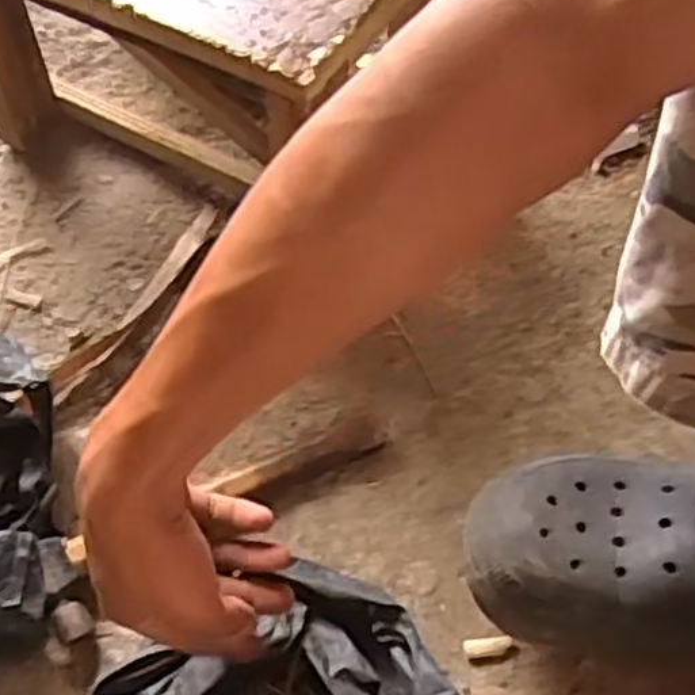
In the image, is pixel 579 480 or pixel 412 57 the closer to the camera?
pixel 412 57

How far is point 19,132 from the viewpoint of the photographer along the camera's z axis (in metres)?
0.760

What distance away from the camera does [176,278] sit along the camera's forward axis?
699 mm

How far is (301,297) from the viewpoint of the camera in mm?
314

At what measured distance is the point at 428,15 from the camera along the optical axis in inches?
10.82

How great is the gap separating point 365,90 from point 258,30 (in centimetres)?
28.4

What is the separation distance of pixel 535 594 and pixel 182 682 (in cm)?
20.4

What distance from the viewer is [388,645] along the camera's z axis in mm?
542

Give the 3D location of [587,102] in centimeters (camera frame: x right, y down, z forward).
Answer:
(7.1, -7.4, 27.2)

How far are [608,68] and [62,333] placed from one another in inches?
20.68

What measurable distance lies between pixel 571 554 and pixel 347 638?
0.141m

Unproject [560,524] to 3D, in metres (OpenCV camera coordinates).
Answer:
(0.122, 0.102, 0.528)

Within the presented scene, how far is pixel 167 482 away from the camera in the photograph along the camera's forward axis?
383mm

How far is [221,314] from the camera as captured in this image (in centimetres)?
32.9

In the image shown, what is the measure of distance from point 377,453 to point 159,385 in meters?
0.296

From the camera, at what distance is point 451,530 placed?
601 millimetres

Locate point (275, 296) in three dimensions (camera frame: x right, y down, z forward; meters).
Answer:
(-0.026, -0.018, 0.316)

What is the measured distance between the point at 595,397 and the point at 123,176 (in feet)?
1.393

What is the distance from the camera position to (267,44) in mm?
532
